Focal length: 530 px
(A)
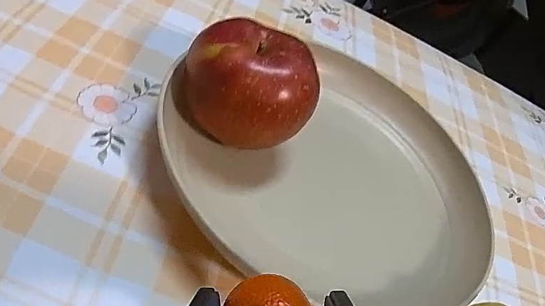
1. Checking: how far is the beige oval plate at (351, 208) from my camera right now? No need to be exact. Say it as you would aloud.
two hundred eighty millimetres
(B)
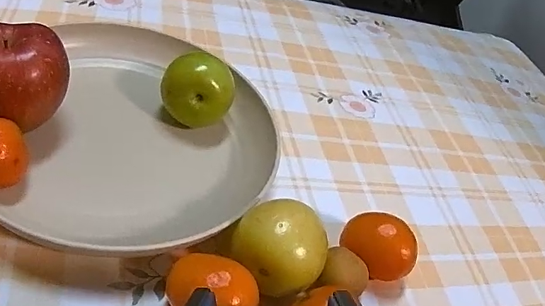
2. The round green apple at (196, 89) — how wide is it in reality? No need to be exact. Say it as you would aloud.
forty-five millimetres
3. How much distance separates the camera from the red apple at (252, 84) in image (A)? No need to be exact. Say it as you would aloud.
two hundred thirty-one millimetres
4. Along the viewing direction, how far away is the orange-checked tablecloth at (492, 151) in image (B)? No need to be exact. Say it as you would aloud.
four hundred twenty-nine millimetres
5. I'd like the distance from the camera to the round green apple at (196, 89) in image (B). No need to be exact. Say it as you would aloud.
three hundred four millimetres
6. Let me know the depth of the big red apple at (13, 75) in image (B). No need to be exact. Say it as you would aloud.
two hundred thirty-nine millimetres
